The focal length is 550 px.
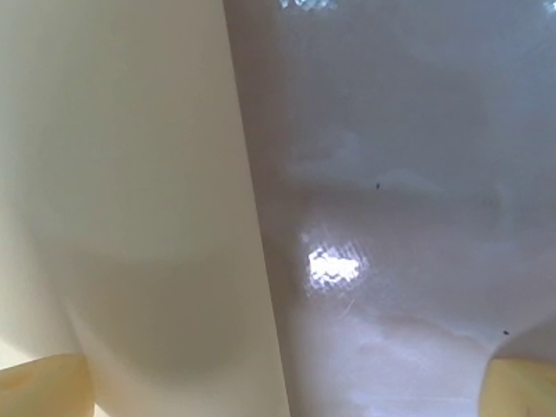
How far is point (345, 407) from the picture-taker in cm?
10.2

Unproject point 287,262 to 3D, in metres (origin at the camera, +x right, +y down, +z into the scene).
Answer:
(0.002, 0.009, 0.091)

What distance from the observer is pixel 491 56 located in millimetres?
70

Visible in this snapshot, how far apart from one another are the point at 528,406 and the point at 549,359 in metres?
0.01

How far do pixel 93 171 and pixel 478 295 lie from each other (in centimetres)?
6.5

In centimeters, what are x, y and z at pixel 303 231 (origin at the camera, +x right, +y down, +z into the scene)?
(0.4, 0.4, 8.8)

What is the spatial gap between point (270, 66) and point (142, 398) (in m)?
0.07

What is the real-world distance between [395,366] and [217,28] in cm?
6.3

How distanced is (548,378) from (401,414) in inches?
1.14

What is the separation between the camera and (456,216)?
8.1cm

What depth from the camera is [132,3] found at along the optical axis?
78 millimetres

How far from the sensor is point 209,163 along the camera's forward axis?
8.7 cm

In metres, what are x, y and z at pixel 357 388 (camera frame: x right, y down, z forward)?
(0.014, 0.032, 0.099)

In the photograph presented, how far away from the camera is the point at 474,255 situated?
83 millimetres

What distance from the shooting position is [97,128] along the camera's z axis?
0.09 metres

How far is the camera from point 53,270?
3.98 inches

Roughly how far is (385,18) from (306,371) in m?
0.06

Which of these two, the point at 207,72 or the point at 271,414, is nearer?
the point at 207,72

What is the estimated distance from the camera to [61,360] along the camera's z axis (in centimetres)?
8.8

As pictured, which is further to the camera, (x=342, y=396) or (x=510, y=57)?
(x=342, y=396)
